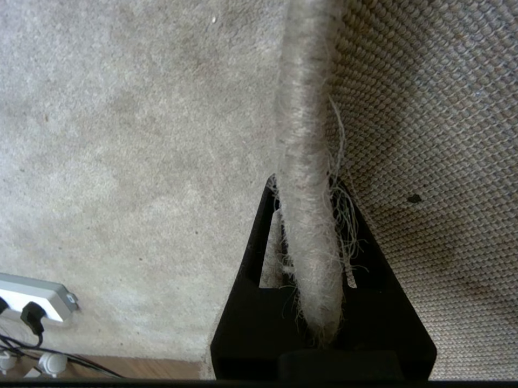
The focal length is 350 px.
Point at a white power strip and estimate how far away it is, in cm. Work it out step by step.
Pixel: (20, 293)
Edges: (17, 312), (26, 277)
Size in the image = √((26 - 17)² + (312 - 277)²) = 36 px
True size ≈ 6.0 cm
Distance = focal length × true size / size in the image = 350 × 6.0 / 36 = 58.3 cm
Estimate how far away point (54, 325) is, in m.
0.657
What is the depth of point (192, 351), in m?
0.541
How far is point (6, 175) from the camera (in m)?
0.420
